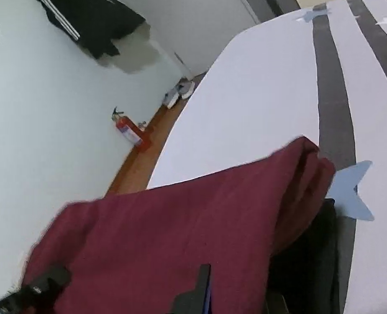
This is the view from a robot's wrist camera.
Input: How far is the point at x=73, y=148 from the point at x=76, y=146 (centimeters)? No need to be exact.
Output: Straight line: 3 cm.
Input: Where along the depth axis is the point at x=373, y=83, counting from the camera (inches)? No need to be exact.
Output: Approximately 10 in.
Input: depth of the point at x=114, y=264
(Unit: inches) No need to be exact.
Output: The depth is 7 in.
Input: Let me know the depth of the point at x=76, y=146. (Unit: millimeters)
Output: It's roughly 1567 mm from the lens.
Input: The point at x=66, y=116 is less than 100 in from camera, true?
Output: Yes.
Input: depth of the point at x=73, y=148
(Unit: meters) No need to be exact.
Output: 1.54 m, roughly.
